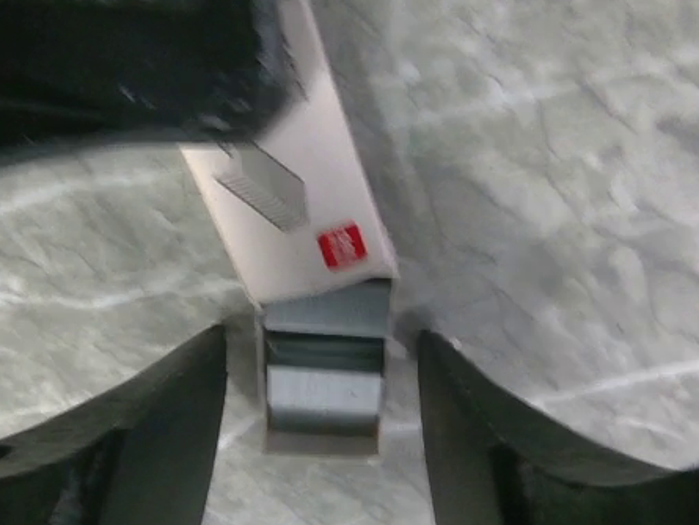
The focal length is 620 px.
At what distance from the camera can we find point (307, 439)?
149 millimetres

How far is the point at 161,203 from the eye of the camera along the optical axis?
13.6 cm

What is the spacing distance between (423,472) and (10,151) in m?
0.136

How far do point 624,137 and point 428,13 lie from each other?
4.8 centimetres

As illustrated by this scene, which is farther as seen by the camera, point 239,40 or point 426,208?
point 426,208

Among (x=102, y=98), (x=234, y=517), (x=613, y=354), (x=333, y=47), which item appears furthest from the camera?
(x=234, y=517)

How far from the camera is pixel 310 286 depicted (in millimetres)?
124

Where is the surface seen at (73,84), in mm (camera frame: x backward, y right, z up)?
(-72, -33, 21)

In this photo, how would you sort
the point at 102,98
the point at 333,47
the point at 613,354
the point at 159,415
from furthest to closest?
the point at 613,354
the point at 333,47
the point at 159,415
the point at 102,98

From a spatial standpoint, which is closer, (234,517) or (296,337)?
(296,337)

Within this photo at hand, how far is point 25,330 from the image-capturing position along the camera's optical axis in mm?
152

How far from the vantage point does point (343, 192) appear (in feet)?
0.379

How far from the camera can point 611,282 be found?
14.3cm

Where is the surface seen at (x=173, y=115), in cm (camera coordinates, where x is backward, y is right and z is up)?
(-8.7, -2.5, 2.1)

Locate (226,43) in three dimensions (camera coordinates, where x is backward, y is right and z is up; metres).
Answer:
(-0.081, -0.016, 0.029)

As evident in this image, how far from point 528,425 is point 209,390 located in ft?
0.240

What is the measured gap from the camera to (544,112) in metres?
0.126

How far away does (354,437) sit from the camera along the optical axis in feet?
0.486

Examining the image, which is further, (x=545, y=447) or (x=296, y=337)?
(x=296, y=337)

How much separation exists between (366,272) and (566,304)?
0.053 metres

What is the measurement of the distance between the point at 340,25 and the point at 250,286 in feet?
0.177

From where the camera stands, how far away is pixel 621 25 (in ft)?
0.387
